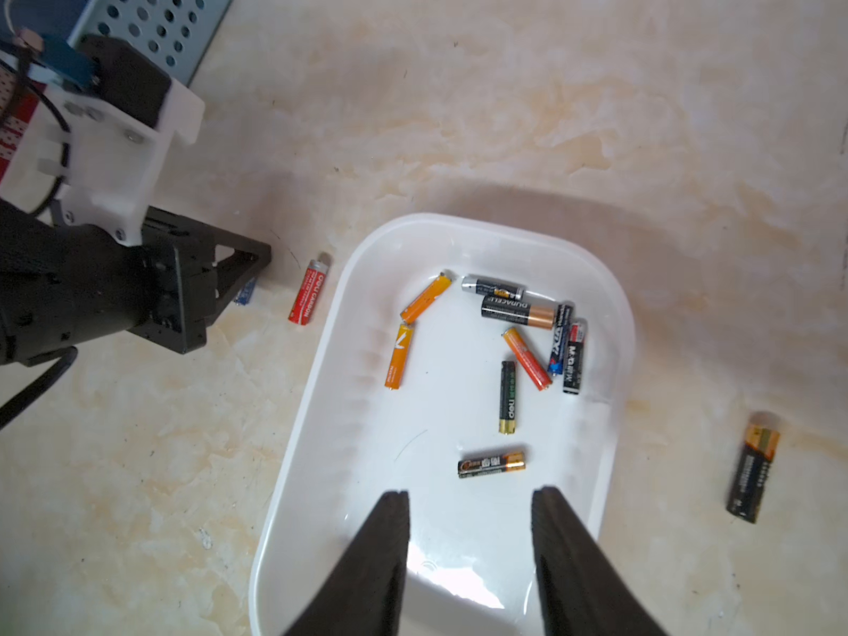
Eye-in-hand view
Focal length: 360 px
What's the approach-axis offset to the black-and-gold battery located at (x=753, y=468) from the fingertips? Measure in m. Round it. That'd be 0.08 m.
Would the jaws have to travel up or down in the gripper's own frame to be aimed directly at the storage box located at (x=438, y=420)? In the tool frame, the vertical direction toward the storage box located at (x=438, y=420) is down.
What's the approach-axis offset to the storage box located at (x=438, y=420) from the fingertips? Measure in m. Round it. That'd be 0.13 m.
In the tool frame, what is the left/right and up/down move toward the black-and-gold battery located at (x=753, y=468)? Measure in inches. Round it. The gripper should go 6 in to the right and 3 in down.
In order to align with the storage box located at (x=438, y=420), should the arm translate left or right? My answer: left.
